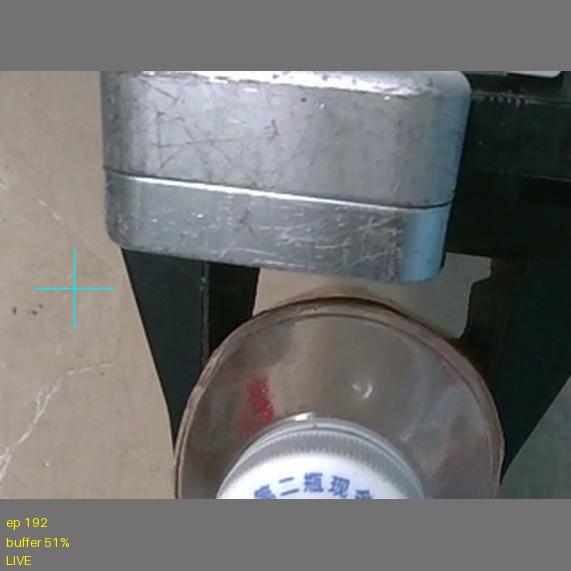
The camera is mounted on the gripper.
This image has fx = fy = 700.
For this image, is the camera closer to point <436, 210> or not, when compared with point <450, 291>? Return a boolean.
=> True
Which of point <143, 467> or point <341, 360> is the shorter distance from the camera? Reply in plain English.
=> From the camera's viewpoint, the closer of point <143, 467> and point <341, 360> is point <341, 360>.
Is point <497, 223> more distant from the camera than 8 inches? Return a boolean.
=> False
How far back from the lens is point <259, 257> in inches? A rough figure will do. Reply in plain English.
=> The distance between the lens and point <259, 257> is 3 inches.
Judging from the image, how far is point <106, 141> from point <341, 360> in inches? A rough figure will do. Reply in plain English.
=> The actual distance between point <106, 141> and point <341, 360> is close to 2 inches.
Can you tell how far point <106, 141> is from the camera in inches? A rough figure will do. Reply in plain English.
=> The depth of point <106, 141> is 3 inches.
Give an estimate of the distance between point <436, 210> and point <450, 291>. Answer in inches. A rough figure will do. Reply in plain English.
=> The actual distance between point <436, 210> and point <450, 291> is close to 13 inches.
